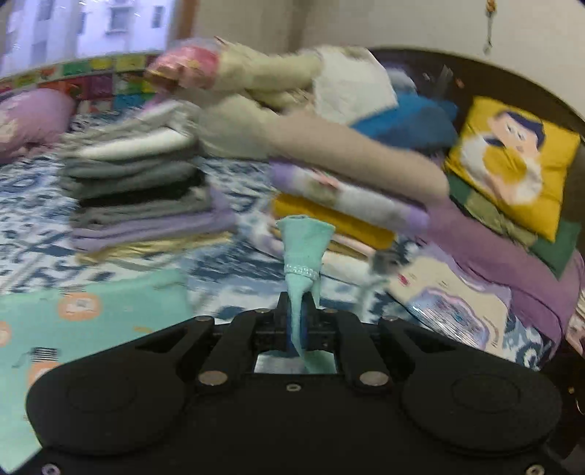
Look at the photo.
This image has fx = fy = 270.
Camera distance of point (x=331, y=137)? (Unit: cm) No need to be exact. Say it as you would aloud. thirty-one centimetres
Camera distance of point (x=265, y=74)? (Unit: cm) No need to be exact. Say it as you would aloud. sixty-eight centimetres
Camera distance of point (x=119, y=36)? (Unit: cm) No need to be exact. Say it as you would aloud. one hundred seven centimetres
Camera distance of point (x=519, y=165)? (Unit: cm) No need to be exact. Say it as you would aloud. forty-nine centimetres
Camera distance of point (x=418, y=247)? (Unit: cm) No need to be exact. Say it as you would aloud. fifty-four centimetres
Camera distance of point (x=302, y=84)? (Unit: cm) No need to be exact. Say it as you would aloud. seventy-eight centimetres
